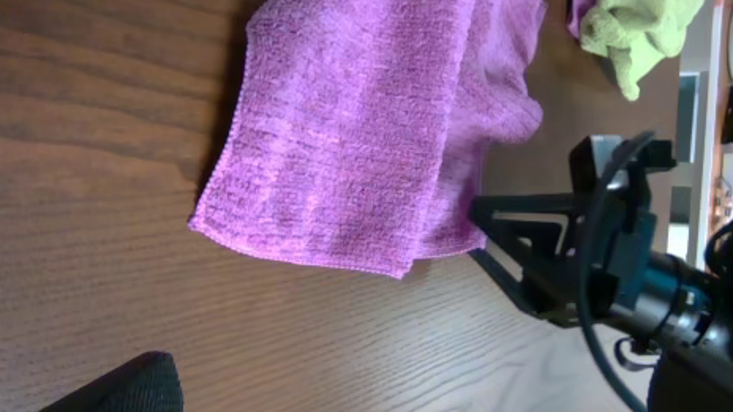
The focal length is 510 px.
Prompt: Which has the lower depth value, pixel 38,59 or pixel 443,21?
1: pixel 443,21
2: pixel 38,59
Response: 2

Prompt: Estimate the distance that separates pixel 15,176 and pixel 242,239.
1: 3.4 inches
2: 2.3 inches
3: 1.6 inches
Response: 1

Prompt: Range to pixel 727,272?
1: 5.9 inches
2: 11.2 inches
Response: 2

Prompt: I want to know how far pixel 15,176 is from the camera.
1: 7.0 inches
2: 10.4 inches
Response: 1

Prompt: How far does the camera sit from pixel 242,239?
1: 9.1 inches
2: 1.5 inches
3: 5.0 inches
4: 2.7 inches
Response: 1

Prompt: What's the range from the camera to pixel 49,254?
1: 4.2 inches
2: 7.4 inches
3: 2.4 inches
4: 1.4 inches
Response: 2

